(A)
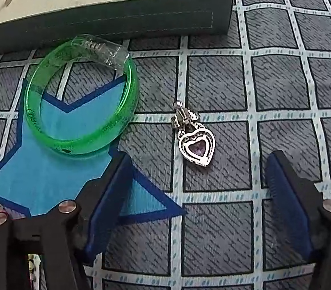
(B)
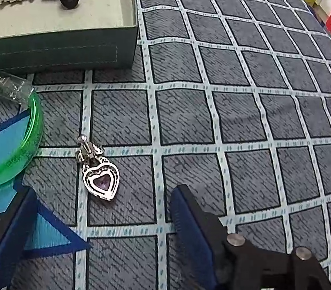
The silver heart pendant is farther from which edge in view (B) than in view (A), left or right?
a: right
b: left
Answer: a
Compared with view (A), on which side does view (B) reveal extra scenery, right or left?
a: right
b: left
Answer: a
